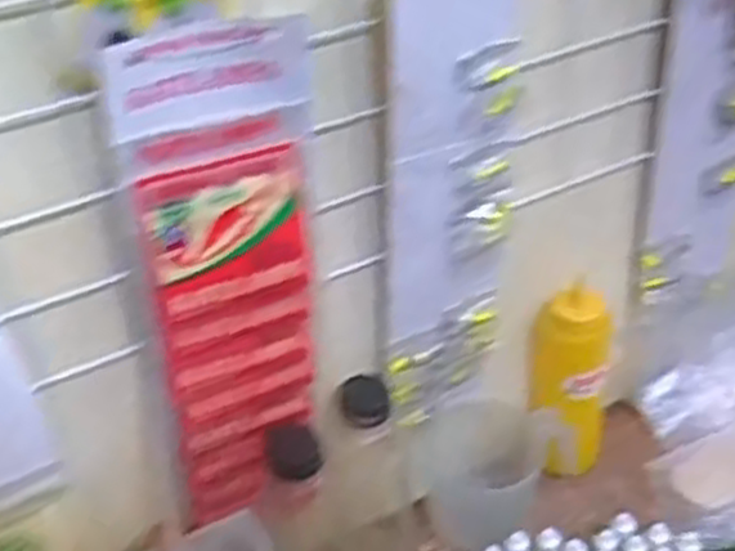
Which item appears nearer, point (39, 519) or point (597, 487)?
point (39, 519)

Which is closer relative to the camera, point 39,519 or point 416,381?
point 39,519

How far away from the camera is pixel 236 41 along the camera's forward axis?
0.54m

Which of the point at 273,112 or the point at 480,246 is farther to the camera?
the point at 480,246

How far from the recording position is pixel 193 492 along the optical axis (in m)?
0.71

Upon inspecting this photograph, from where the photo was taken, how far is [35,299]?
576 millimetres

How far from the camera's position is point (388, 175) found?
64.1 cm

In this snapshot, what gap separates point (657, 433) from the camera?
89.6 cm

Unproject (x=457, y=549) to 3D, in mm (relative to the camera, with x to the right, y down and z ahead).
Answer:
(78, 237, 830)

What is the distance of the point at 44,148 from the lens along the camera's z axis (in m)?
0.53

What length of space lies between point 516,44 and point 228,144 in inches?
7.97

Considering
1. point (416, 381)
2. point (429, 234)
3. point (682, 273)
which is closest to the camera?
point (429, 234)

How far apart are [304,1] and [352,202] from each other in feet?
0.47

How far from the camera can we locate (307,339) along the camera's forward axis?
668 mm

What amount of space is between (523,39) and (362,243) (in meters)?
0.18

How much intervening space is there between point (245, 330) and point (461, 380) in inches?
9.33

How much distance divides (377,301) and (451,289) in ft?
0.20

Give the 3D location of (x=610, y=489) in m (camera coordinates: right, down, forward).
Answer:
(0.224, 0.197, 0.877)

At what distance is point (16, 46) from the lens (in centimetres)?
52.6

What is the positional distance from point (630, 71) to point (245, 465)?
41.0cm

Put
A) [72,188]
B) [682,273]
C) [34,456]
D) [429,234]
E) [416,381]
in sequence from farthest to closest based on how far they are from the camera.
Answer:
[682,273], [416,381], [429,234], [34,456], [72,188]

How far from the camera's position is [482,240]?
0.71 meters

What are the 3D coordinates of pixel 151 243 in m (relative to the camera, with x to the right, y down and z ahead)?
(-0.127, -0.018, 0.573)
